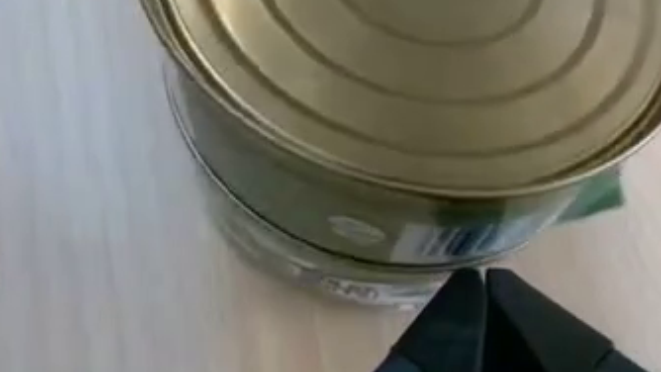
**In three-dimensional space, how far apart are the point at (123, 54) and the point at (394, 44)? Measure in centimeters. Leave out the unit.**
7.8

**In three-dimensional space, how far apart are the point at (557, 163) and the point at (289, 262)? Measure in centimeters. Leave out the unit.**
5.8

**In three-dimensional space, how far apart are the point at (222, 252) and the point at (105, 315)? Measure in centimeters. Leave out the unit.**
2.5

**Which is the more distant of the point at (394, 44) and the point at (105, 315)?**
point at (105, 315)

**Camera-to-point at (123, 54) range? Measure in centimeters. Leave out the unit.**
15.5

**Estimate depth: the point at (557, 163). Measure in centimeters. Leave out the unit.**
9.3

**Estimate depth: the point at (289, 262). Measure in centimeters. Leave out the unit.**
12.8

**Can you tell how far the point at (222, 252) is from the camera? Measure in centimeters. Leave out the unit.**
13.9

